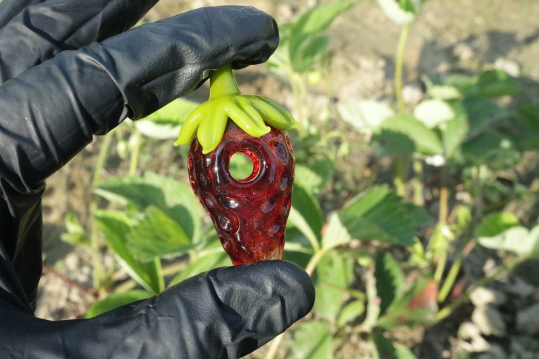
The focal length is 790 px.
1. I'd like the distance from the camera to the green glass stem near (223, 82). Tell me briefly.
Looks like 21.8 centimeters.
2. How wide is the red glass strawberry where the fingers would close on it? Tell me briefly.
Close to 2.9 centimeters.
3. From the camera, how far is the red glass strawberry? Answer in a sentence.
The depth is 21.5 centimeters.
